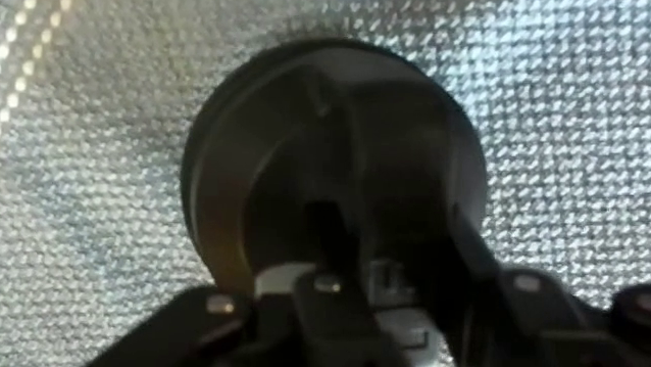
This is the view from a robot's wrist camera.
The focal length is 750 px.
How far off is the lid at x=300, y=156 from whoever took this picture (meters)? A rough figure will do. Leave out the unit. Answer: 0.16
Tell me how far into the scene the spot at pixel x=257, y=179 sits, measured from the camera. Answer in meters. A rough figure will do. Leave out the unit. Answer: 0.17
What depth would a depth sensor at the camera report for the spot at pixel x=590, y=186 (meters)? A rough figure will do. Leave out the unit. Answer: 0.25
